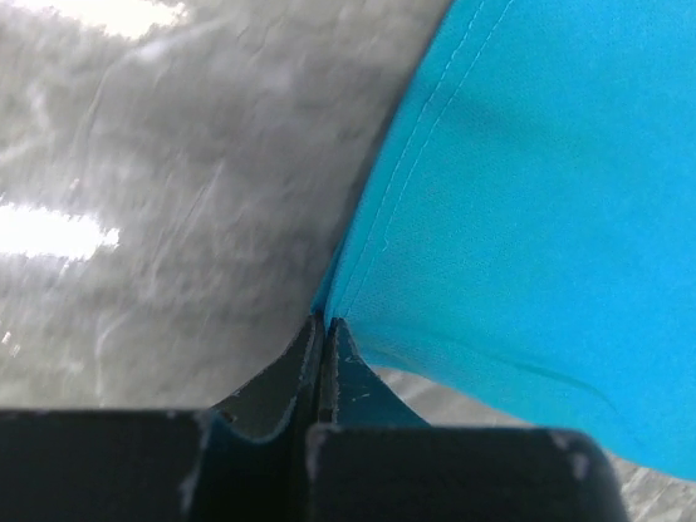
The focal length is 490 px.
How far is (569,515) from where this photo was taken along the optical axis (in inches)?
1.16

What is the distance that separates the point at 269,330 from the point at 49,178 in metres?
0.07

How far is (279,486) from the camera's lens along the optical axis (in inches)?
2.03

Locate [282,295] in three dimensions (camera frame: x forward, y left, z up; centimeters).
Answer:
(15.0, 2.0, -1.1)

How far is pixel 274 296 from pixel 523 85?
3.89 inches

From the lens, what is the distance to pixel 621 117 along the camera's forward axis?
0.16 metres

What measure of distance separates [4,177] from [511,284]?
6.01 inches

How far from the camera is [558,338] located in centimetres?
18.7

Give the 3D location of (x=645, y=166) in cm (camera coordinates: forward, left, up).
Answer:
(17.2, -10.4, 3.3)

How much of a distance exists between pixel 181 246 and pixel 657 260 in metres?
0.17

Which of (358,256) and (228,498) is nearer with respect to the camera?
(228,498)

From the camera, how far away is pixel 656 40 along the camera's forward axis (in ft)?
0.51

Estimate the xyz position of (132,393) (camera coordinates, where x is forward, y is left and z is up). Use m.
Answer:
(0.145, 0.064, -0.039)

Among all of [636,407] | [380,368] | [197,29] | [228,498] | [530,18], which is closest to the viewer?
[228,498]

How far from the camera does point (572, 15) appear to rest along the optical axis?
5.75 inches

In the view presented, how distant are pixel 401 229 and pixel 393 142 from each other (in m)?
0.03

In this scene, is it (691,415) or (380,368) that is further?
(691,415)

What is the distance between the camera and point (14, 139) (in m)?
0.12

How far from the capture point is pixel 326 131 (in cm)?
13.8

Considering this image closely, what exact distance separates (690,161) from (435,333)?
0.369ft

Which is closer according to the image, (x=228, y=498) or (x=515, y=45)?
(x=228, y=498)

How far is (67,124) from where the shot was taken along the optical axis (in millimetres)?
117

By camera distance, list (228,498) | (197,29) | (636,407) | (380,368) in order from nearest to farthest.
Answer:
(228,498), (197,29), (380,368), (636,407)
